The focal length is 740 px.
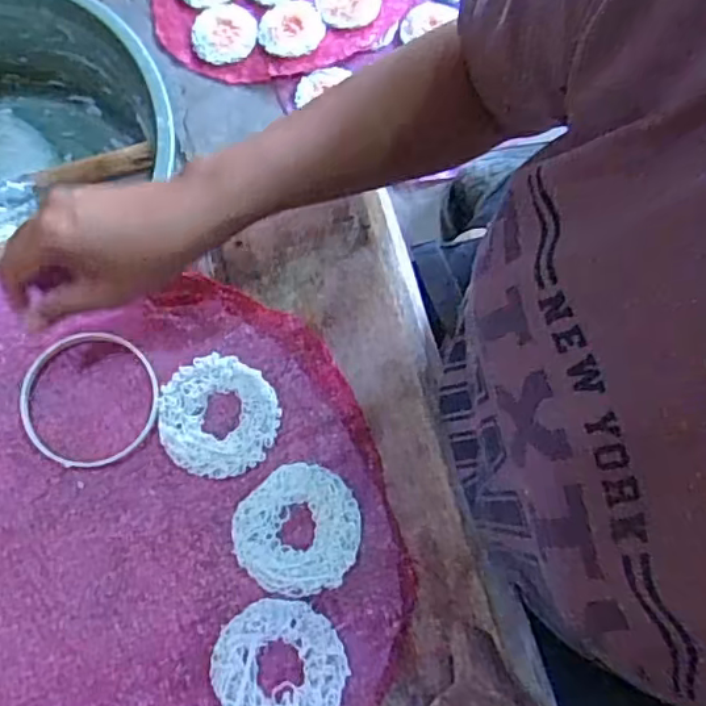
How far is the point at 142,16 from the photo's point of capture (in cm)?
94.0

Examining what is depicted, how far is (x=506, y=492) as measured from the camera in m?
0.402

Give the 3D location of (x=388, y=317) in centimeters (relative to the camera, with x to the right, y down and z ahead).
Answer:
(2.5, -2.5, 52.4)

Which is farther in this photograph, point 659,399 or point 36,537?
point 36,537

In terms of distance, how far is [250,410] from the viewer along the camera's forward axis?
0.493 meters

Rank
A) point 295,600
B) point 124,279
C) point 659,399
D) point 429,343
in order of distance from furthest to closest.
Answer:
point 429,343 → point 295,600 → point 124,279 → point 659,399

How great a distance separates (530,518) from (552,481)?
1.51 inches

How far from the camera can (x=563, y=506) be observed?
33.7cm

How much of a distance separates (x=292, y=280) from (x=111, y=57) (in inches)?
16.30

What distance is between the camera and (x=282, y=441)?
0.493m

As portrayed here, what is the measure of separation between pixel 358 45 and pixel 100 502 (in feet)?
2.190

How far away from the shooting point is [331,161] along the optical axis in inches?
17.84

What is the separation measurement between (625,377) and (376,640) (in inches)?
9.81

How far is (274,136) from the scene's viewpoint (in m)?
0.442

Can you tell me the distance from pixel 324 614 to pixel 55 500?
0.188 metres

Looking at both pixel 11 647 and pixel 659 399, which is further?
pixel 11 647

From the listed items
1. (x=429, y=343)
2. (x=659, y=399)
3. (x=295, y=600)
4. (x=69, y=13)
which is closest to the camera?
(x=659, y=399)

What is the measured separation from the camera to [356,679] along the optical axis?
0.460 metres

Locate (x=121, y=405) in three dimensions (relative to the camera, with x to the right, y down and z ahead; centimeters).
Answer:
(-15.6, 3.5, 49.6)

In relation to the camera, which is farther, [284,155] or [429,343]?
[429,343]

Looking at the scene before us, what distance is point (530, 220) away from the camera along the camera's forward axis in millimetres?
343

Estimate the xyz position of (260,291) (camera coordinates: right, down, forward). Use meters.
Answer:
(-0.065, -0.044, 0.522)

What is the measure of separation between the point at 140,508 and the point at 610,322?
1.050 feet
